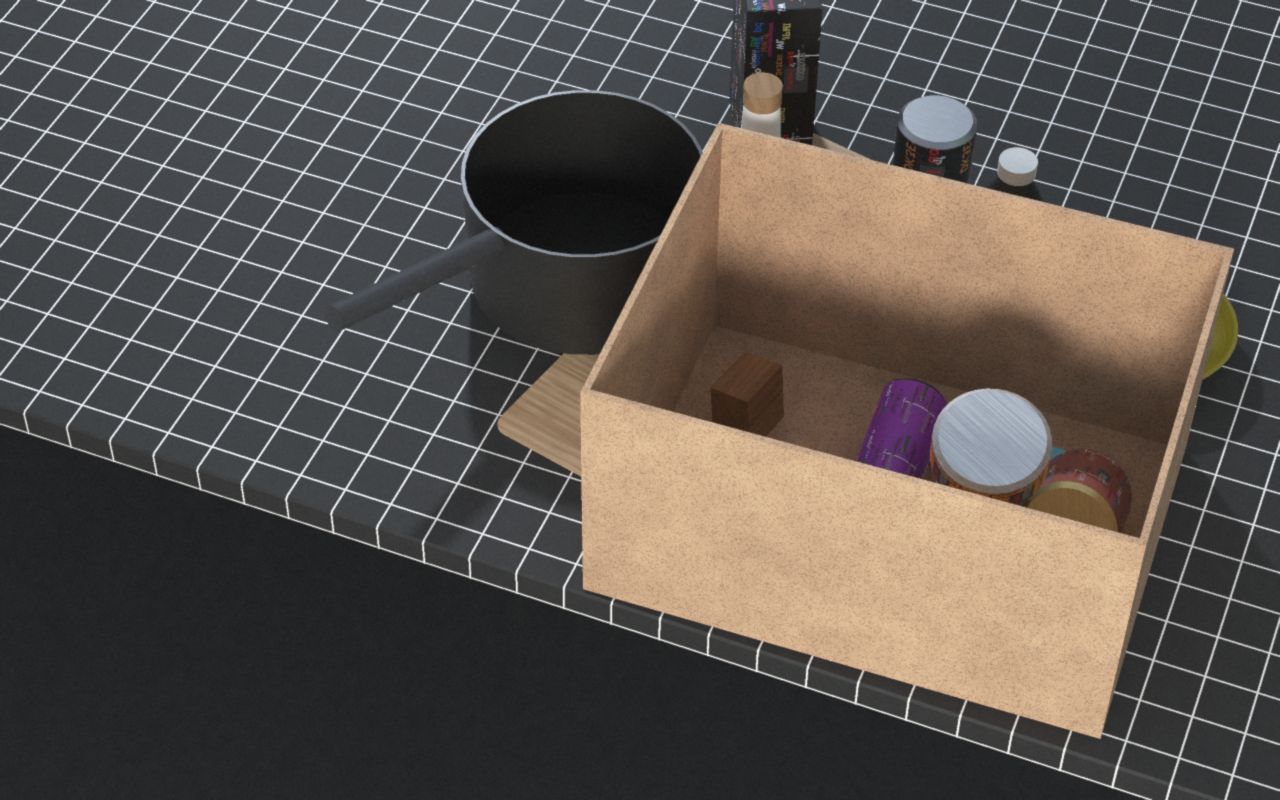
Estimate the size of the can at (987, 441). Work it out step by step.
Actual size ≈ 8.5 cm
Opposite edges: (934, 427), (1049, 458)
Apparent size = √((1049 - 934)² + (458 - 427)²) = 119 px
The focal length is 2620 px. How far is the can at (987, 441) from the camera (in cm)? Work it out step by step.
Depth = focal length · actual size / apparent size = 2620 · 8.5 / 119 = 187.1 cm
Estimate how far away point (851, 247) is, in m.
2.05
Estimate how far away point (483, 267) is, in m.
2.14
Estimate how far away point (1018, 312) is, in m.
2.04
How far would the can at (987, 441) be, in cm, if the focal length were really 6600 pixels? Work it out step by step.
Depth = focal length · actual size / apparent size = 6600 · 8.5 / 119 = 471.4 cm
